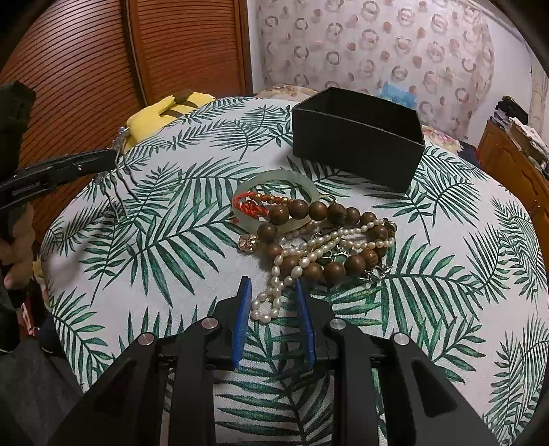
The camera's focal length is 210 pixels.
1. Checking: how far is the black open box at (357, 137) from my camera right now? No need to be exact. Spell it out.
sixteen centimetres
2. What depth would a depth sensor at the camera report for pixel (129, 196)? No need to be exact. Spell it out.
twenty centimetres
3. From where this photo was taken, how far away is pixel (231, 116)? No need to be exact. Spell it out.
thirty-one centimetres
4. For this image, determine the depth of pixel (109, 247). No need to be exact. Spell it out.
sixteen centimetres
